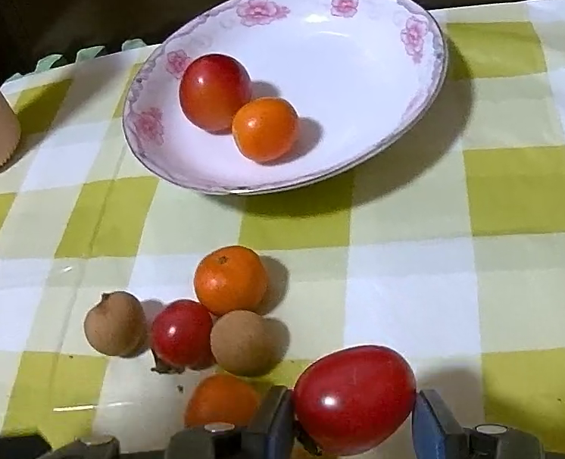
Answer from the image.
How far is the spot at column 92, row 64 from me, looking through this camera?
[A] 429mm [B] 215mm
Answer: A
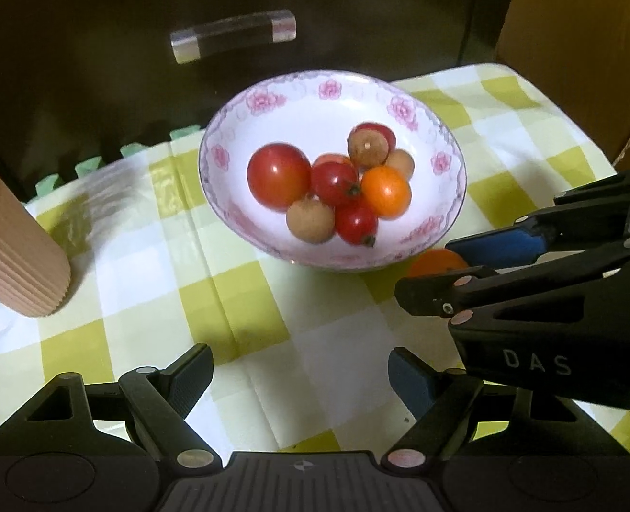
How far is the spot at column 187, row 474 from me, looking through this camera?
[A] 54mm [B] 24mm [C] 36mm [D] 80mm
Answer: A
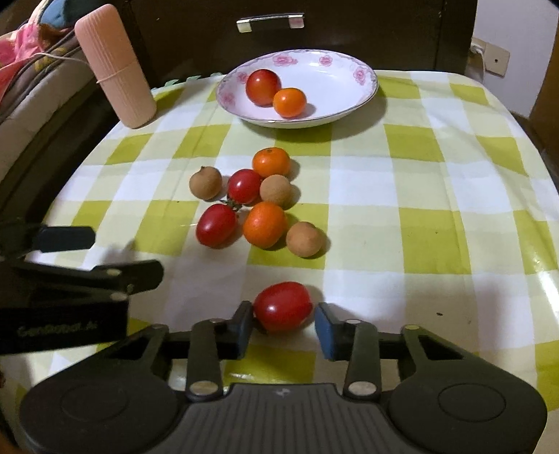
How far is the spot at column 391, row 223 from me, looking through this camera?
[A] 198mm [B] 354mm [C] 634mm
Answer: A
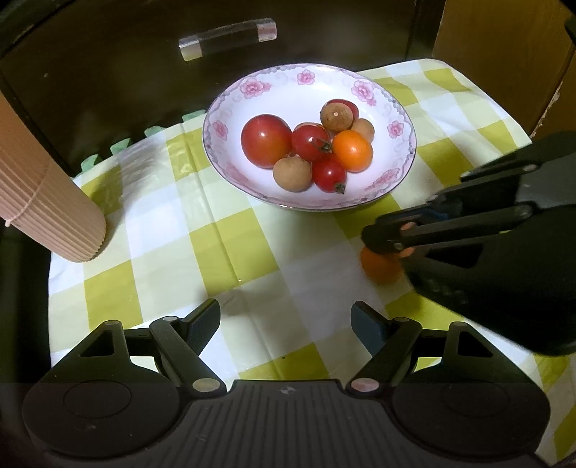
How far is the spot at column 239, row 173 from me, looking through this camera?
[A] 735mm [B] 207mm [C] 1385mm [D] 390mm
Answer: B
